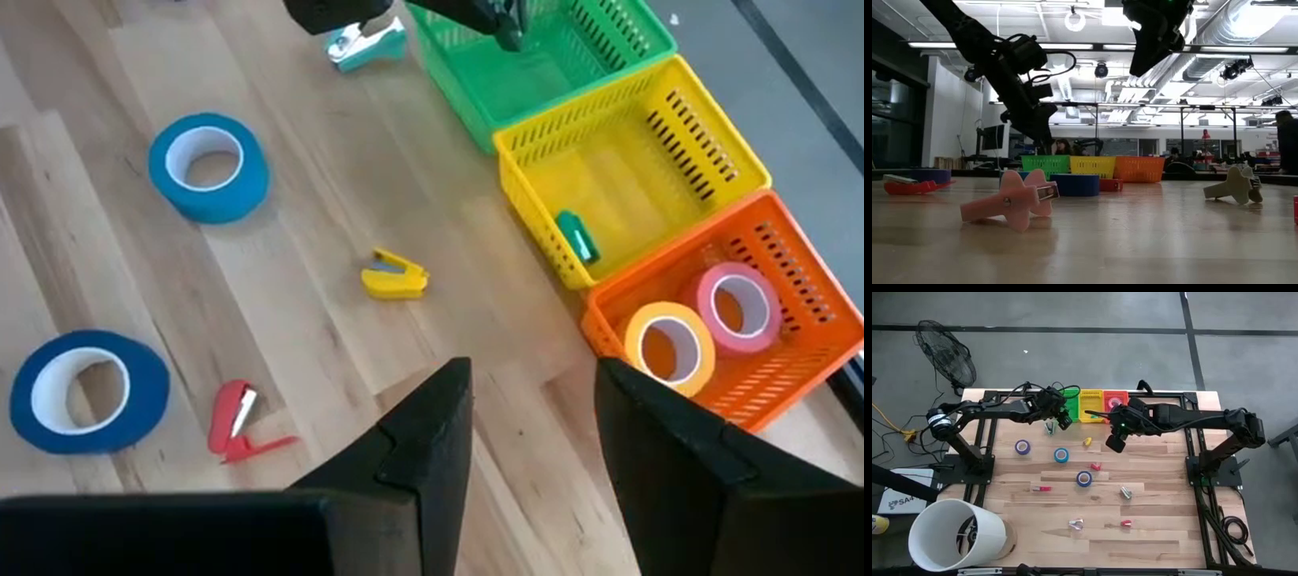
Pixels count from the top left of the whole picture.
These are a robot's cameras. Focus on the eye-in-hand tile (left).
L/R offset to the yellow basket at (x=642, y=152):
right: 4 inches
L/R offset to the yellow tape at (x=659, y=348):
right: 4 inches
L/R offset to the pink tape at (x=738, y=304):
right: 6 inches
